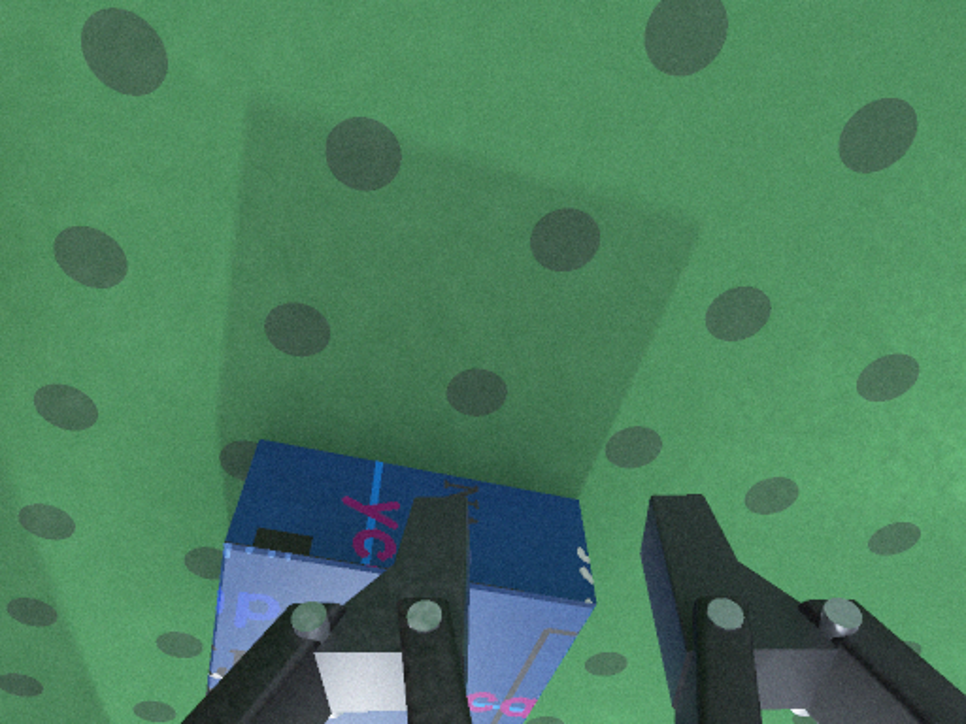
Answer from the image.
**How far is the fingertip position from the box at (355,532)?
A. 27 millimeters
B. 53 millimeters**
B.

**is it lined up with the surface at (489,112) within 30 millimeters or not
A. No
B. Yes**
A.

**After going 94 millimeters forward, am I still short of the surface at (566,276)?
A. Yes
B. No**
B.

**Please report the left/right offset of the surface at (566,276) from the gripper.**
right: 4 millimeters

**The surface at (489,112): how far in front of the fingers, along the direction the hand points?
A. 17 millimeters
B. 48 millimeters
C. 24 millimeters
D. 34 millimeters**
B.

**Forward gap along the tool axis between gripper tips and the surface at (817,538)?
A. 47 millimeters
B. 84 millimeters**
A.

